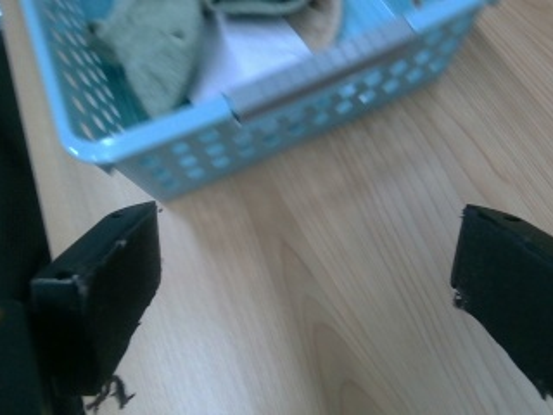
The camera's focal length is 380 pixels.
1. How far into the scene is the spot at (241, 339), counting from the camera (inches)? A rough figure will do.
8 in
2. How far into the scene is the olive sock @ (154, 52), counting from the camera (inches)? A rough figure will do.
8 in
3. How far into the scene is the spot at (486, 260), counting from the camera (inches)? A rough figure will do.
3 in
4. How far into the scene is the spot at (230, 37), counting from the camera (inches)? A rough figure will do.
9 in
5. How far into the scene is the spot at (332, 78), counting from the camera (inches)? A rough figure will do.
6 in
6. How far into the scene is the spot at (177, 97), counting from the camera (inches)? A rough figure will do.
8 in
